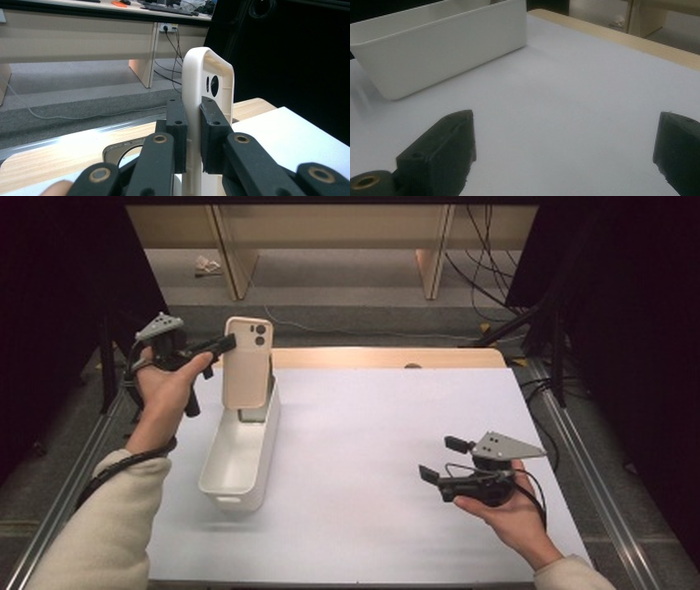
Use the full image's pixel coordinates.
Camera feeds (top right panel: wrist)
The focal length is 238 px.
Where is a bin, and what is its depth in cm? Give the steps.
Pixel: (436, 36)
Opposite edges: (361, 64), (526, 23)
Size in pixels = √((526 − 361)² + (64 − 23)²) = 170 px
True size ≈ 25.6 cm
Depth = focal length × true size ÷ size in pixels = 238 × 25.6 ÷ 170 = 35.8 cm
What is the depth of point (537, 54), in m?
0.432
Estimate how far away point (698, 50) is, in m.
1.774
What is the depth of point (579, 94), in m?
0.335
